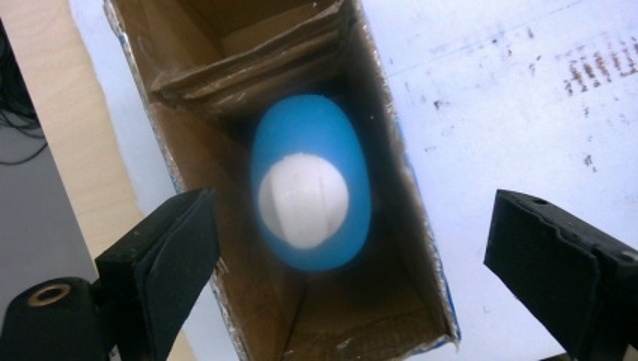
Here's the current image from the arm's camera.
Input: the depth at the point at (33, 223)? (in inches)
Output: Looks like 41.9 inches.
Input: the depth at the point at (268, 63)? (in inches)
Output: Looks like 7.0 inches.
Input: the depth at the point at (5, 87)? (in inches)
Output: Looks like 40.0 inches.
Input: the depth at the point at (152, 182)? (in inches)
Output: Looks like 12.9 inches.
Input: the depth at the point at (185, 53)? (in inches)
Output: Looks like 8.1 inches.
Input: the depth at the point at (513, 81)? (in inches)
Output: Looks like 11.6 inches.
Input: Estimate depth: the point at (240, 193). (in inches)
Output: It's about 8.4 inches away.
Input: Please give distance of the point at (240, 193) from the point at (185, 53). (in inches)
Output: About 3.8 inches, straight-line.
